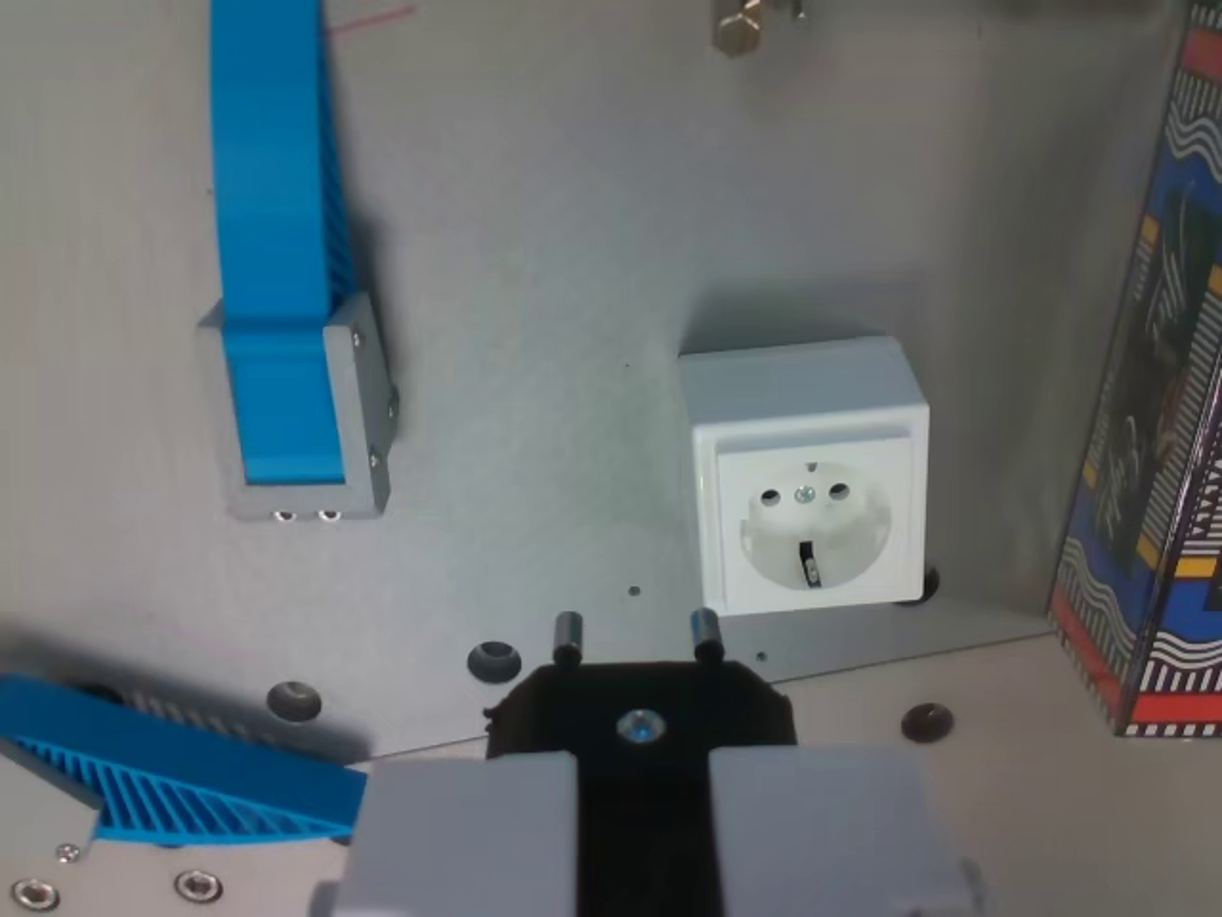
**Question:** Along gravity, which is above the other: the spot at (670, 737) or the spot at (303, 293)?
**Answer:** spot at (670, 737)

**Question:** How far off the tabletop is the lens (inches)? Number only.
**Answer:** 12.3

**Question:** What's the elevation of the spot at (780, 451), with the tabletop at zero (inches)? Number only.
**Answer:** 1.9

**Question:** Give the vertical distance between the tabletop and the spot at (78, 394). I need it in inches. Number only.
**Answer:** 0.0

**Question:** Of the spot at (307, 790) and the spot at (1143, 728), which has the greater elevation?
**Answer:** spot at (1143, 728)

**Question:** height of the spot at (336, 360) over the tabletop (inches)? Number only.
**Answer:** 1.6

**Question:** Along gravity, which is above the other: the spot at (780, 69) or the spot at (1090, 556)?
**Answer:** spot at (1090, 556)

